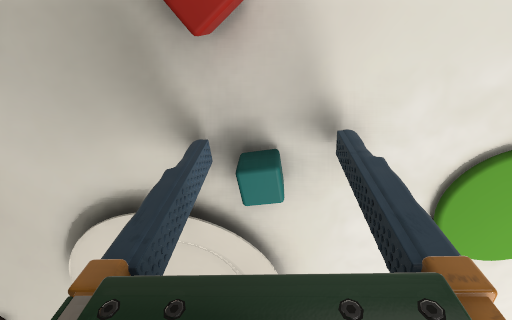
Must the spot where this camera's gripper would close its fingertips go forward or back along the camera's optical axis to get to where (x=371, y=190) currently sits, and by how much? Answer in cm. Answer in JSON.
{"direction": "back", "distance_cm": 6.5}

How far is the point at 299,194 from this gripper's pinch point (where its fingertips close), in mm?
50

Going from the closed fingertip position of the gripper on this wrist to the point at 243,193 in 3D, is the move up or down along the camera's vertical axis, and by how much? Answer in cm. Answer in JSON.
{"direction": "down", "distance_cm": 3.0}

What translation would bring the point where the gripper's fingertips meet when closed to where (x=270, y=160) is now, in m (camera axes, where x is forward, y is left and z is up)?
(-0.005, 0.001, -0.009)

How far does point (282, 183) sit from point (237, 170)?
30 millimetres

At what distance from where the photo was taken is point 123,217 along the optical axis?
0.657 feet

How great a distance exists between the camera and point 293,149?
0.585ft

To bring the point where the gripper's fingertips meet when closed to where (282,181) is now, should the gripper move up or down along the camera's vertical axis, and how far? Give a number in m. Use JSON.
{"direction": "down", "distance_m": 0.023}

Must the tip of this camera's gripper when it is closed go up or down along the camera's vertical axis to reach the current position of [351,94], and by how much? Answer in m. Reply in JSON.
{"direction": "up", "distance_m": 0.031}

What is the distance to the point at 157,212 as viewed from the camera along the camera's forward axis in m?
0.103

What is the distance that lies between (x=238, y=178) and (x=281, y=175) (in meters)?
0.027

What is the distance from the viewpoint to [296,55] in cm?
15.0

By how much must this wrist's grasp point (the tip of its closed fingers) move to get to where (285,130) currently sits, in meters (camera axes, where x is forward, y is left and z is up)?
(0.004, -0.009, 0.011)

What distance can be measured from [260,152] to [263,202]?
34mm

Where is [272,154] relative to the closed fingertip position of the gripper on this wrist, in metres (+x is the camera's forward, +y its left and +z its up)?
(0.002, 0.000, -0.005)

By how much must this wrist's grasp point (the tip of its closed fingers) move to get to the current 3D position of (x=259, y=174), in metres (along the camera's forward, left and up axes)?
(-0.011, 0.008, -0.018)

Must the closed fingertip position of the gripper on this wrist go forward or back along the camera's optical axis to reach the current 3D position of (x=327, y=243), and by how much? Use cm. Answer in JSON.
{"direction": "forward", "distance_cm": 5.0}

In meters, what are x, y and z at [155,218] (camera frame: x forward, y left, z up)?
(0.101, 0.039, -0.023)

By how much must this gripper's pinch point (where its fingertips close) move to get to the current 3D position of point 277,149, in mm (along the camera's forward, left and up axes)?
(9, -4, -2)

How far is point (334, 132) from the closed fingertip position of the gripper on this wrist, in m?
0.043
